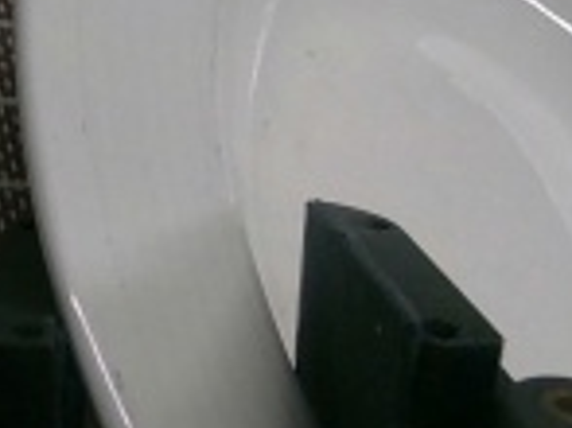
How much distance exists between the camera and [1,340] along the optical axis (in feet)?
0.218

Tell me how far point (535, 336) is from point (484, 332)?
99 mm

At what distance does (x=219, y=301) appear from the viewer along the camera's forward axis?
0.258 feet

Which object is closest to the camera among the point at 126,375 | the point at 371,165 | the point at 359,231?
the point at 126,375

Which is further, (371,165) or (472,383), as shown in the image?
(371,165)

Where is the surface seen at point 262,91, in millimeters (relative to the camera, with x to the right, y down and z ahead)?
(-4, -18, 130)

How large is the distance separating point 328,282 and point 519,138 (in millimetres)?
110

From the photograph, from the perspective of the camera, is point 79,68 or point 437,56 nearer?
point 79,68

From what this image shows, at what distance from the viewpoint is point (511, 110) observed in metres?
0.189

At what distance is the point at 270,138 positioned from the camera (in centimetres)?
13.1

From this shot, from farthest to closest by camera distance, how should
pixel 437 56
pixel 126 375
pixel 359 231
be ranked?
pixel 437 56 → pixel 359 231 → pixel 126 375

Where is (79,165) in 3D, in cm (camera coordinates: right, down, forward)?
(-1.8, -0.4, 7.1)

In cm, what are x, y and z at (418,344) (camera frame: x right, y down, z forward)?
(1.1, 1.1, 7.4)

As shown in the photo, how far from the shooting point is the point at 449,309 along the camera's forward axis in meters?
0.079

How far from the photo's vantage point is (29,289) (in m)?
0.075

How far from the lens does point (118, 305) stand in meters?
0.069

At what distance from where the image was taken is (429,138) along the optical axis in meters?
0.170

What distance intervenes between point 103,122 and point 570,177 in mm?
142

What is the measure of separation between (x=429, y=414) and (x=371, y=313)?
0.037ft

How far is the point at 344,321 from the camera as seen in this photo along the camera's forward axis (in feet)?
0.282
